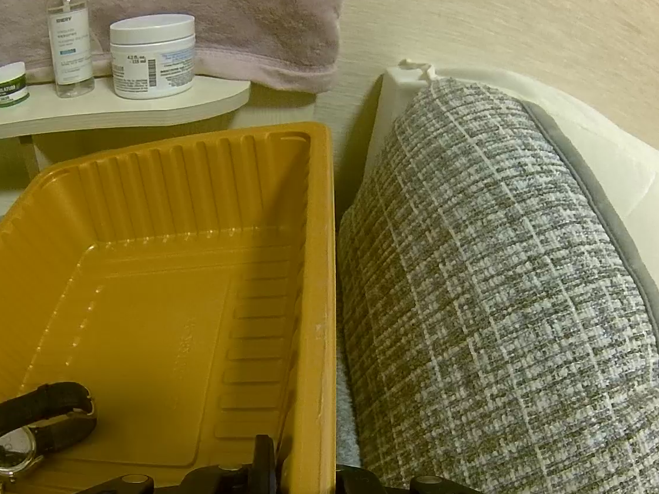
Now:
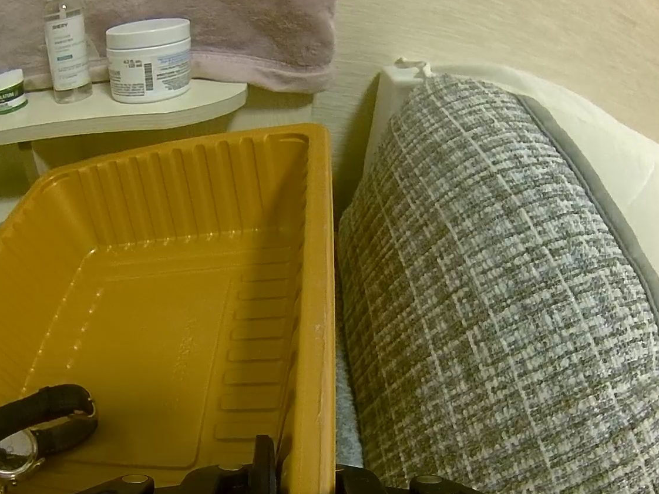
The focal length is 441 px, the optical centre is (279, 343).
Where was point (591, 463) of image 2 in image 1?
[587, 471]
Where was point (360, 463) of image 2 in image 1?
[359, 465]
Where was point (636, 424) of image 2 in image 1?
[632, 434]
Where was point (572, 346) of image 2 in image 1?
[571, 356]
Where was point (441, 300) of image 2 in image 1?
[443, 306]
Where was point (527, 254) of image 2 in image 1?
[529, 262]
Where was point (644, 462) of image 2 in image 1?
[639, 472]
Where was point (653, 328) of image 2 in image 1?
[651, 340]
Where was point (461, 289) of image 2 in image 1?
[463, 296]
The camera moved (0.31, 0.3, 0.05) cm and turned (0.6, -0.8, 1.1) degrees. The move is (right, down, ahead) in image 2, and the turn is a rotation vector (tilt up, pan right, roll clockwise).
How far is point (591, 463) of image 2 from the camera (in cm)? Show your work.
Same point in image 1: (587, 471)
Lens distortion: too large to triangulate
Depth by eye ≈ 11.9 cm
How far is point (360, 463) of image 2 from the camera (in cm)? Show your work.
Same point in image 1: (359, 465)
Lens distortion: small
With the camera's turn undone = (359, 465) rotated by (-0.6, 0.8, -1.1) degrees = (368, 469)
Parallax in x = 368 − 360 = 8 px, too small to triangulate
Depth by eye ≈ 21.0 cm
